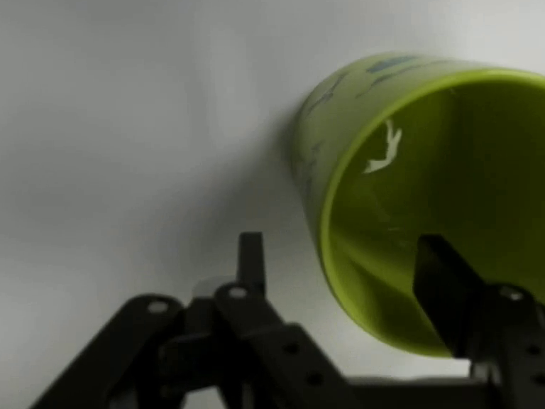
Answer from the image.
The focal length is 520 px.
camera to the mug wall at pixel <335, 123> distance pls 6.6in.
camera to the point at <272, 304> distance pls 10.4in.
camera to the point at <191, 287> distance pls 10.1in.
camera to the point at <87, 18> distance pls 8.3in.
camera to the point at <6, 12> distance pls 8.2in.
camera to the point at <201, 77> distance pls 8.7in.
